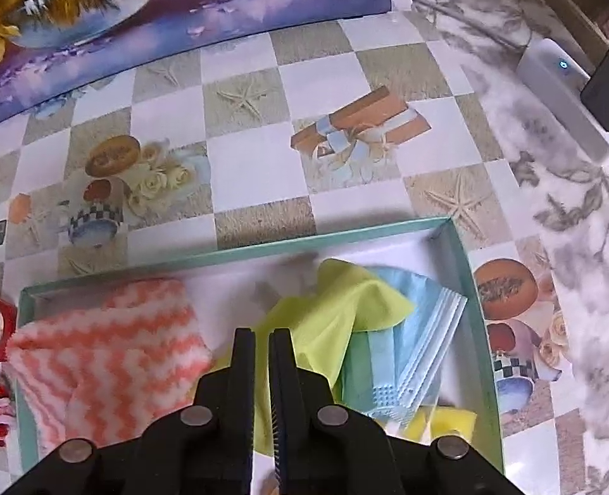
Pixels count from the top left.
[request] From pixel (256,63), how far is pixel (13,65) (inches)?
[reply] 10.0
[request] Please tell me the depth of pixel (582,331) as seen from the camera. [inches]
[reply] 8.6
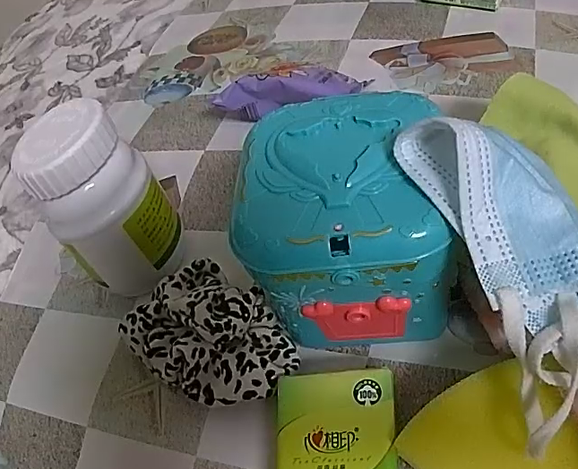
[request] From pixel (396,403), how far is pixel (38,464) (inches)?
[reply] 7.6
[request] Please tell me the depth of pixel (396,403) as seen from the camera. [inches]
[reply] 8.9
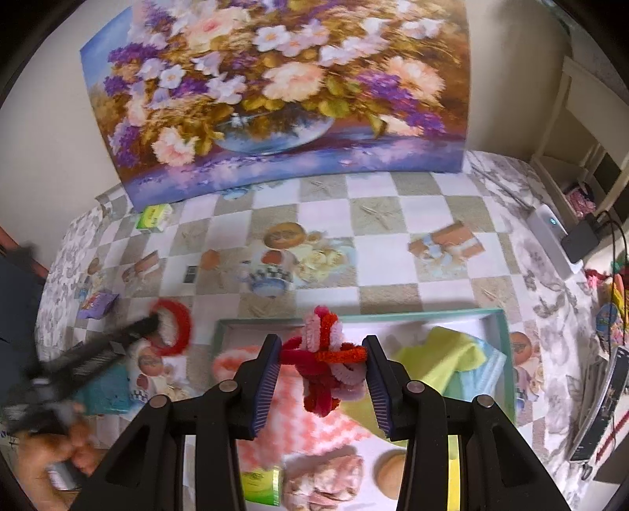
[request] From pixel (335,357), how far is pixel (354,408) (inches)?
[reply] 4.5
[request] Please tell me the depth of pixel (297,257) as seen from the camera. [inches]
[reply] 11.1
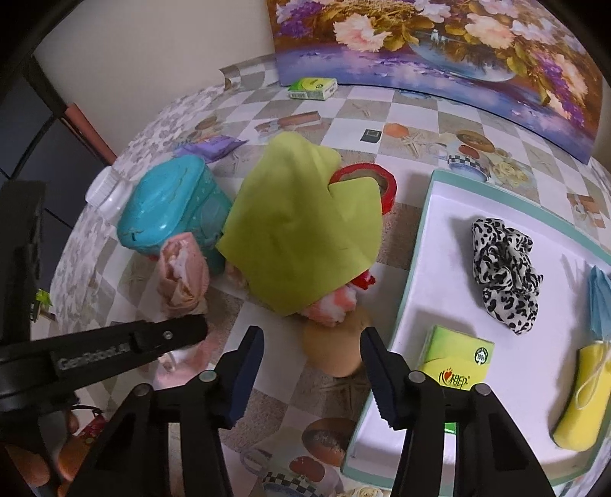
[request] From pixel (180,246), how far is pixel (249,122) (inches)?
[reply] 10.8
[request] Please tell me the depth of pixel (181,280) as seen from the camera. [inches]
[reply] 5.0
